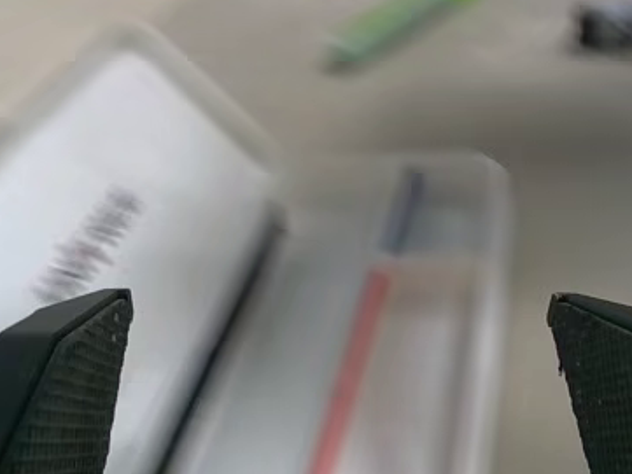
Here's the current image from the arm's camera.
1. What is the depth value of point (69, 396) in cm? Round it.
7 cm
2. Do you think point (27, 387) or point (48, 226) is closer to the camera?
Point (27, 387)
3. From this vantage point, how far off is point (428, 32) in cm? Round it.
37 cm
4. Of the two, point (401, 413) and point (98, 392), which is closest to the camera?
Point (98, 392)
5. how far away is point (352, 471) from the camera in this shot
Report lengths in cm. Round it.
19 cm
6. dist point (98, 392) to point (27, 387) in cm? Round it.
2 cm
